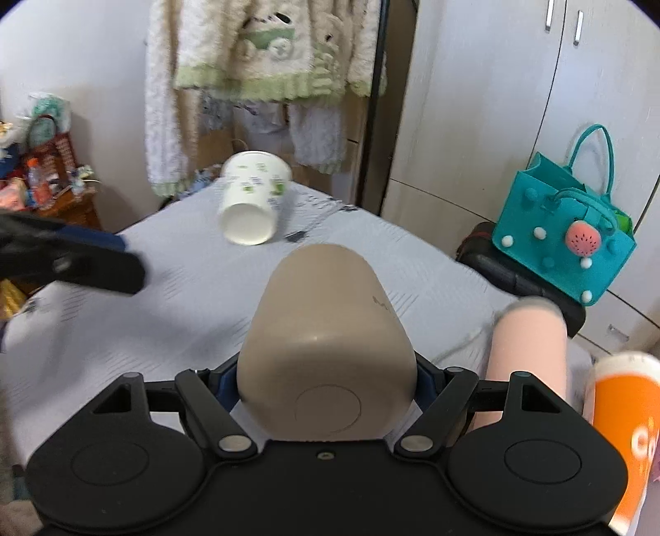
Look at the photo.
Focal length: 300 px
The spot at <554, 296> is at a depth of 52.3 centimetres.
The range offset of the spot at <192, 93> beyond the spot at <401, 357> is 56.5 centimetres.
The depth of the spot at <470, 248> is 63.4 centimetres.
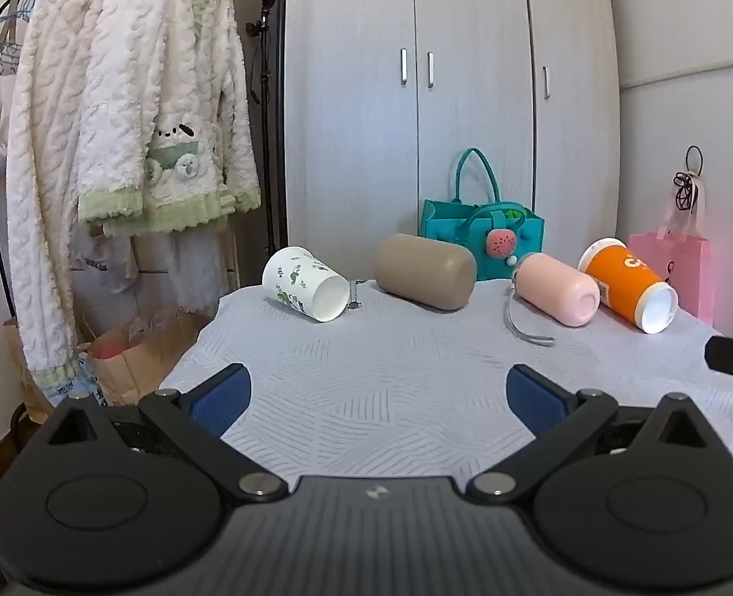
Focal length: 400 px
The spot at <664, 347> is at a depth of 33.7 centimetres.
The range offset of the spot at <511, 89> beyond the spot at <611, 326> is 55.8 centimetres.
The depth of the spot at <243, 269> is 122.6 centimetres.
